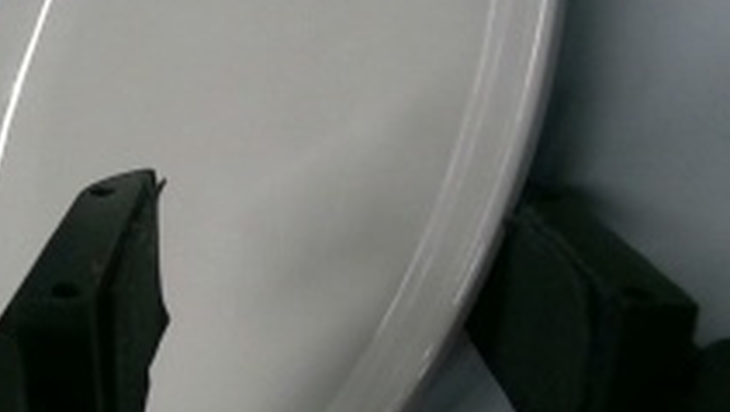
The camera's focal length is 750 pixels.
deeper object, the spot at pixel (423, 368) vs the plate at (264, 46):
The plate at (264, 46)
deeper object, the spot at pixel (662, 67) vs the spot at pixel (347, 70):
The spot at pixel (347, 70)
deeper object, the spot at pixel (140, 264) vs the spot at pixel (662, 39):
The spot at pixel (662, 39)
the spot at pixel (472, 316) range from camera:
0.092 meters
measured depth of the spot at pixel (710, 185):
0.099 meters
spatial distance the spot at pixel (347, 70) to the plate at (264, 46):
0.026 meters
